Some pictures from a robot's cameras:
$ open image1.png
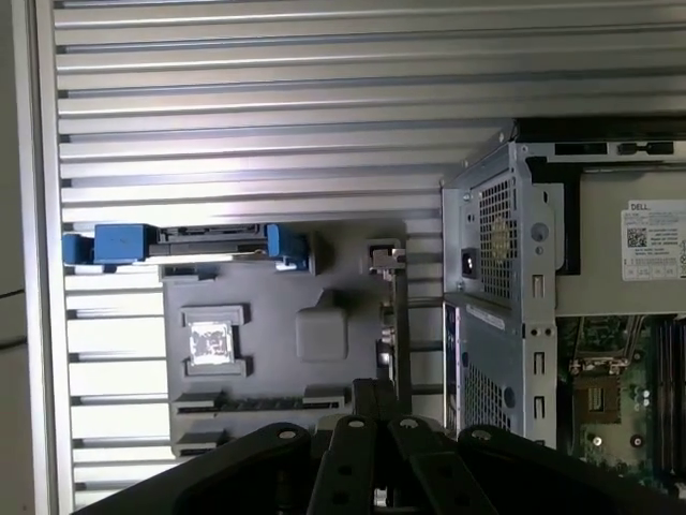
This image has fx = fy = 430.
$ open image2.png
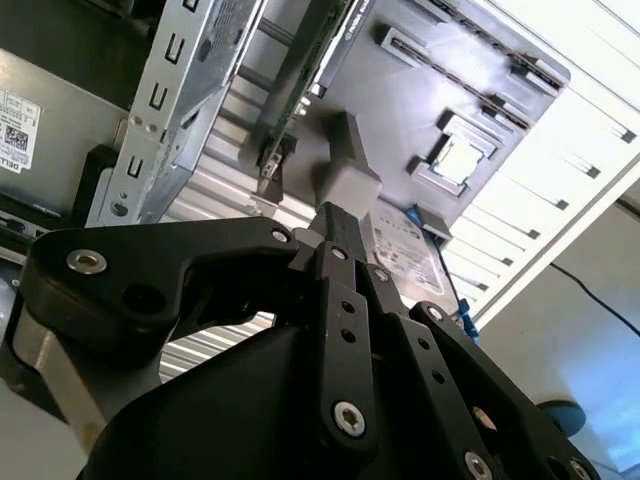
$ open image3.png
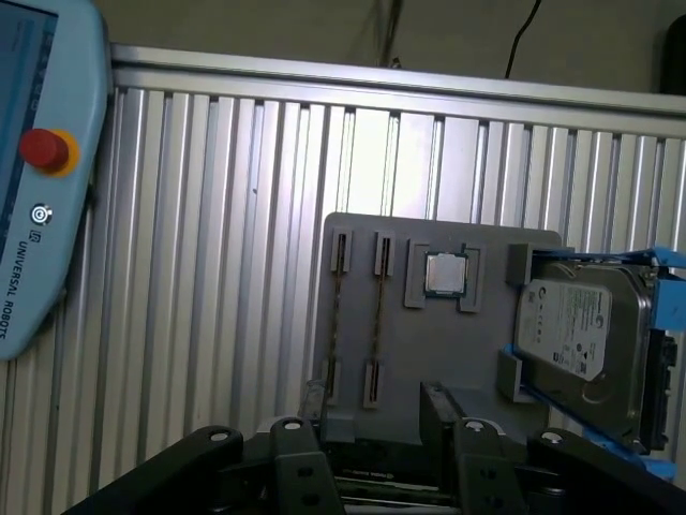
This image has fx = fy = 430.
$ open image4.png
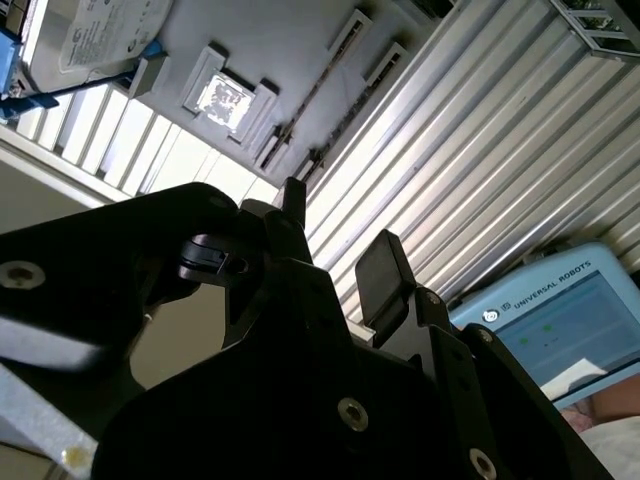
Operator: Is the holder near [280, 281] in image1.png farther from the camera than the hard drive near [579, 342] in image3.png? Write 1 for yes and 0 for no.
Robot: 1
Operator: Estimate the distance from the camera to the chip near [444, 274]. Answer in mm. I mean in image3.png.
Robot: 352 mm
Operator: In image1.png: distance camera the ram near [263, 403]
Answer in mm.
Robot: 368 mm
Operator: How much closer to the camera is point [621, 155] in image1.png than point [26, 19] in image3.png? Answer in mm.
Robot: 119 mm
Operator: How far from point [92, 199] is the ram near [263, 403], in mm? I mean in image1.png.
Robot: 240 mm
